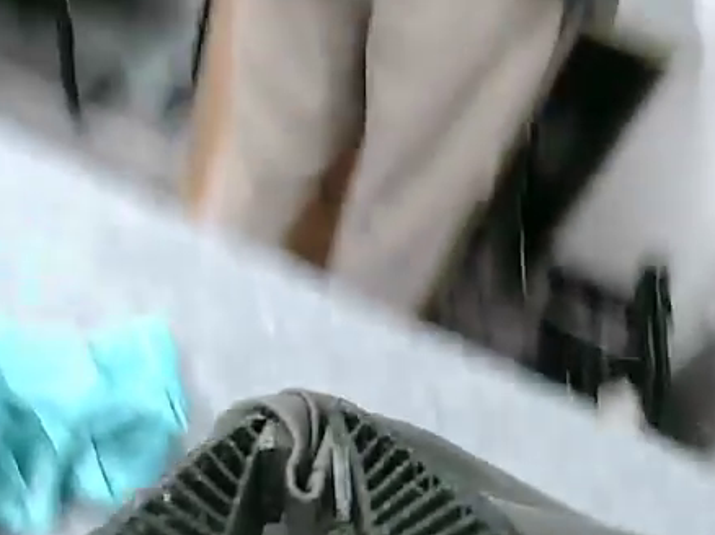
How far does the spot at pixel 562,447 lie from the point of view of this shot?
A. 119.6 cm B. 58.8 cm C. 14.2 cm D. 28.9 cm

B.

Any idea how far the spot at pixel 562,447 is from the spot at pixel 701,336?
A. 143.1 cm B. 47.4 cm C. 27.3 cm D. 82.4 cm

D.

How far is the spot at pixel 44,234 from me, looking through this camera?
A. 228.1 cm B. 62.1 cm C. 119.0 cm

B.

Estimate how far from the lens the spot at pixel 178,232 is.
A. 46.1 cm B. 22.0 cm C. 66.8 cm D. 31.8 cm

C.

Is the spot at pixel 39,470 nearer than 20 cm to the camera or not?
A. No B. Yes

A.

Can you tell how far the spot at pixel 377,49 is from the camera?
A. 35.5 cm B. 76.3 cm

B.

